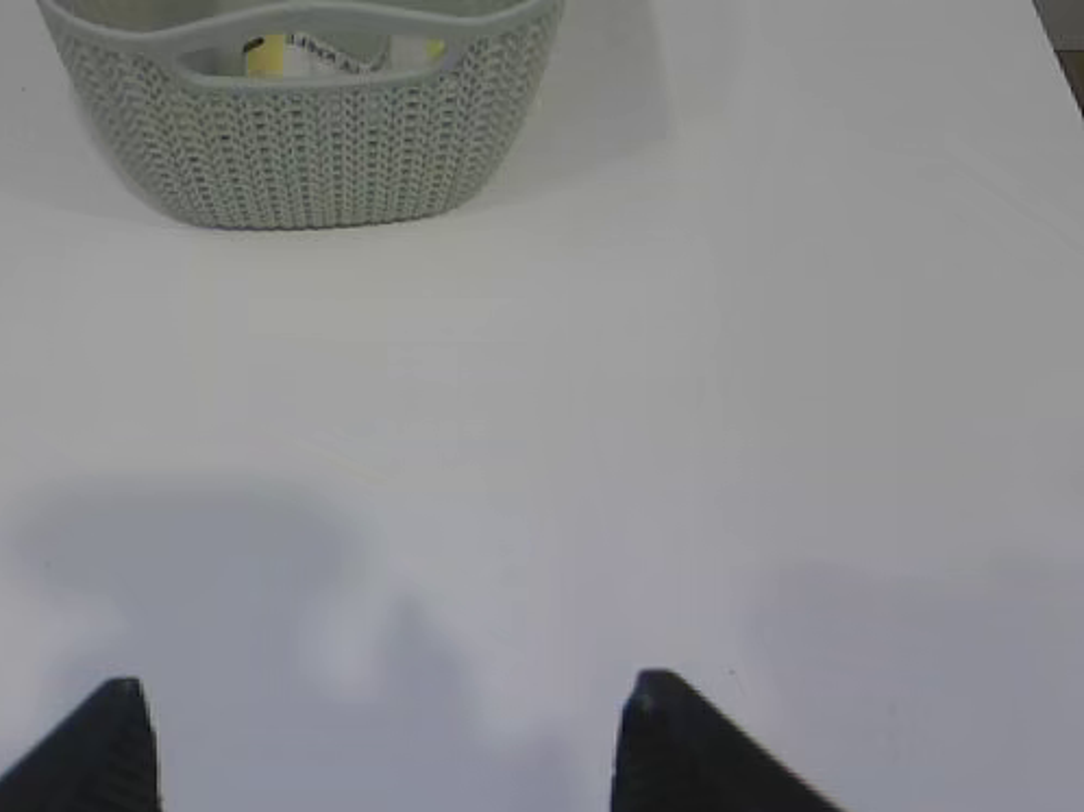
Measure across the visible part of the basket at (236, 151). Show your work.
True span ≈ 12.9 cm
Edge pixels: (90, 114), (525, 114)
Span in pixels = 525 − 90 = 435 px
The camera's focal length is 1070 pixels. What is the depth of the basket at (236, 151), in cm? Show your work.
Depth = focal length × true span ÷ span in pixels = 1070 × 12.9 ÷ 435 = 31.7 cm
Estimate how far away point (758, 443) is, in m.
0.33
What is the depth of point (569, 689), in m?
0.29
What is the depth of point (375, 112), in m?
0.30
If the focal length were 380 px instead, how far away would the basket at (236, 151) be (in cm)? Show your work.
Depth = focal length × true span ÷ span in pixels = 380 × 12.9 ÷ 435 = 11.3 cm
